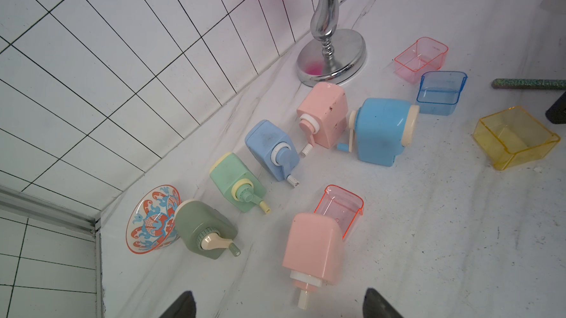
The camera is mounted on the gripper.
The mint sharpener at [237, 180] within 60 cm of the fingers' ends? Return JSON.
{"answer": true}
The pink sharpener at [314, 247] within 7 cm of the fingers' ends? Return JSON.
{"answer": false}
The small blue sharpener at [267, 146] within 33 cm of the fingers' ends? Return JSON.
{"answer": true}
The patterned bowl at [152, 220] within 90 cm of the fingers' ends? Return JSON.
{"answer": true}
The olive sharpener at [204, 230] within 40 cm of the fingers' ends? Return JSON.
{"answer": true}
